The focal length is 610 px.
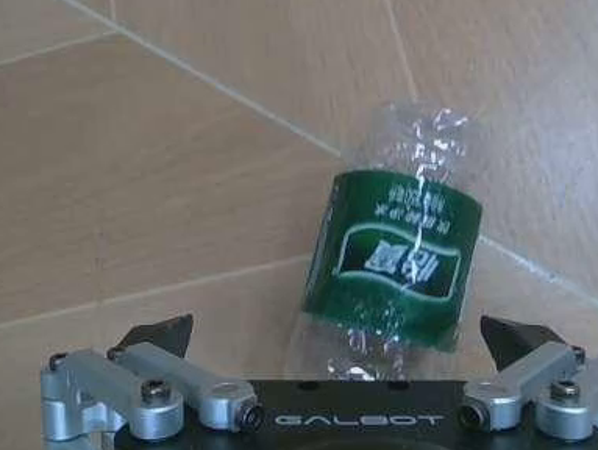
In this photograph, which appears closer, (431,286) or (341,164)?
(431,286)

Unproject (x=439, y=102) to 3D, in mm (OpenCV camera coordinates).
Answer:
(66, -58, 283)

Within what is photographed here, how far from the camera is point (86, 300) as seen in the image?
0.943ft

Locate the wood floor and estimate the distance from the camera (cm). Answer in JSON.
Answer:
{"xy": [52, 166], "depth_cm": 30.7}

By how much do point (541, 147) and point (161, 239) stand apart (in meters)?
0.178

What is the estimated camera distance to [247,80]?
301 mm

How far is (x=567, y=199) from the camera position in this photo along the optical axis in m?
0.264

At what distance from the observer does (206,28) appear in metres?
0.312

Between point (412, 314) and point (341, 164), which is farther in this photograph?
point (341, 164)

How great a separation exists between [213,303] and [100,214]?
0.072 meters

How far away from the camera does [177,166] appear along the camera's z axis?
296 millimetres

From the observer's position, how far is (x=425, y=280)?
211 millimetres

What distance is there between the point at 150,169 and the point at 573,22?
0.703ft

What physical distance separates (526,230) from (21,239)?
237 millimetres

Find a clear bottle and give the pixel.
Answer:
[394,242]

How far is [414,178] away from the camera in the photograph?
21.4cm

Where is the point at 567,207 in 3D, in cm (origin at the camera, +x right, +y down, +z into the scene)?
(11.6, -0.8, 26.3)

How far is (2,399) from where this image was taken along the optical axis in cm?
28.3

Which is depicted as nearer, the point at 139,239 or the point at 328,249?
the point at 328,249
